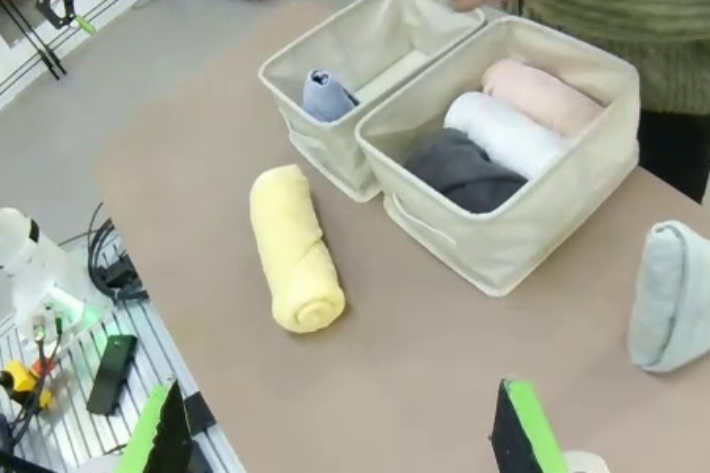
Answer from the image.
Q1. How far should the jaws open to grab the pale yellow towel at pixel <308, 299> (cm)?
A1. Roughly 7.8 centimetres.

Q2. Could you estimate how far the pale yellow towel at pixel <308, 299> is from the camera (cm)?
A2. Roughly 62.6 centimetres.

